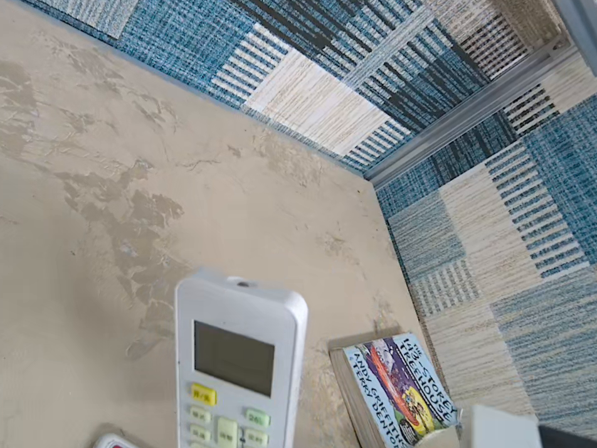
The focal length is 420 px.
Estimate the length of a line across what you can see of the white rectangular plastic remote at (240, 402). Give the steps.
Actual size ≈ 5.4 cm
Edge pixels: (177, 396), (296, 409)
Size in the image = sqrt((296 - 177)^2 + (409 - 396)^2) = 120 px
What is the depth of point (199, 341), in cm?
17.2
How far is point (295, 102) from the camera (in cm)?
67.9
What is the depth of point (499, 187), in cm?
70.3
